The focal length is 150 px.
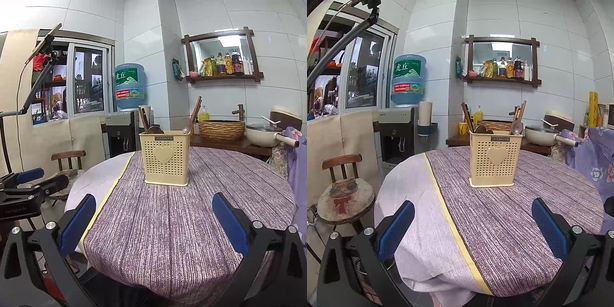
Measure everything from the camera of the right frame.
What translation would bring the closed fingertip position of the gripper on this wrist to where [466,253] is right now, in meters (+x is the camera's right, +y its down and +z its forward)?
(-0.004, 0.118, 0.061)

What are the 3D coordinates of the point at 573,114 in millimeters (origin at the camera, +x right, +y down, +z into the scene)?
(1167, -421, 1129)

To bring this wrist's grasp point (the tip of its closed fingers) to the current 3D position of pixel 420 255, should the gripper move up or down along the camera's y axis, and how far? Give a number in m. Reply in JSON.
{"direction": "down", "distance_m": 0.120}

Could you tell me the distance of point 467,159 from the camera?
63.3 cm

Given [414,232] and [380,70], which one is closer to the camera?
[414,232]

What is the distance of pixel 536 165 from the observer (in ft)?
1.876

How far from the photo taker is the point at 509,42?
3.604 feet

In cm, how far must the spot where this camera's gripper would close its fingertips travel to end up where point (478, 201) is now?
22.3

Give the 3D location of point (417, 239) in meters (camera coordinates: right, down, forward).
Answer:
(-0.080, 0.149, 0.216)

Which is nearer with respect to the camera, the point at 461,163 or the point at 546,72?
the point at 461,163

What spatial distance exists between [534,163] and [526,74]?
0.988 metres

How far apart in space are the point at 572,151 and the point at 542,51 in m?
1.099

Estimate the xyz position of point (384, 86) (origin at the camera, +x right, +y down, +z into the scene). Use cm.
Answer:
(-64.4, -55.5, 99.7)

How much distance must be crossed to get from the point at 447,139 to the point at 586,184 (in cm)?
94.7

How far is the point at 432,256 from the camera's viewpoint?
7.12 inches

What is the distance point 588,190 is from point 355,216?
32.90 inches

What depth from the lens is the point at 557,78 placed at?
1.086 metres

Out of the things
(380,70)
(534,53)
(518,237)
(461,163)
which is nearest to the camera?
(518,237)

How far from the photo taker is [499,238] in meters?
0.218

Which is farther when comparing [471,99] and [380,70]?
[471,99]

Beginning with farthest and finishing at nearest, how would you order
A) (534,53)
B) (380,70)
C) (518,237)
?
(534,53)
(380,70)
(518,237)

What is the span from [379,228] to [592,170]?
1280mm

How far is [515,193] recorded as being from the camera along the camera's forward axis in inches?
14.27

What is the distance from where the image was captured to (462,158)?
648 mm

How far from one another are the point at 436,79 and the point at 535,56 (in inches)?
39.49

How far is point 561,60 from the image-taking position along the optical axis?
1.006m

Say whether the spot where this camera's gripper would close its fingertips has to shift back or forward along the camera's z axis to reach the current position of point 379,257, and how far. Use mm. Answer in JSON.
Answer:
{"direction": "back", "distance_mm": 78}
